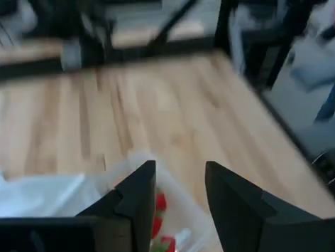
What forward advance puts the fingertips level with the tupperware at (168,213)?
Approximately 19.9cm
